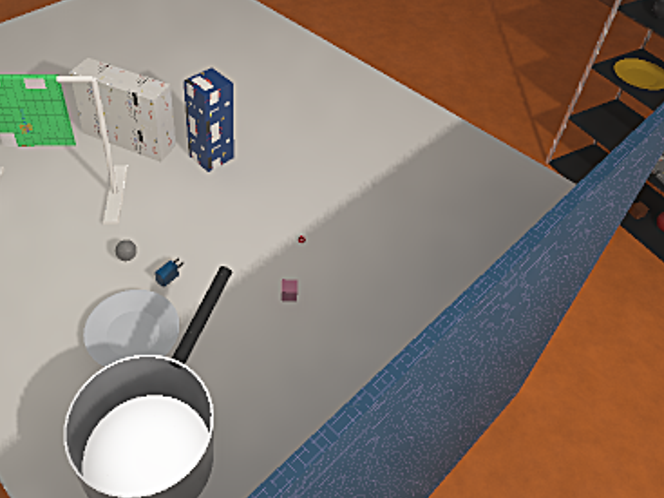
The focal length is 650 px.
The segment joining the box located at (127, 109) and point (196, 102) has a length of 0.5 feet.
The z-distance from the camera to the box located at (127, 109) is 4.3 feet.
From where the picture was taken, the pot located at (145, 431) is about 3.3 feet away.
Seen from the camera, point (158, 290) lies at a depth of 3.8 feet.
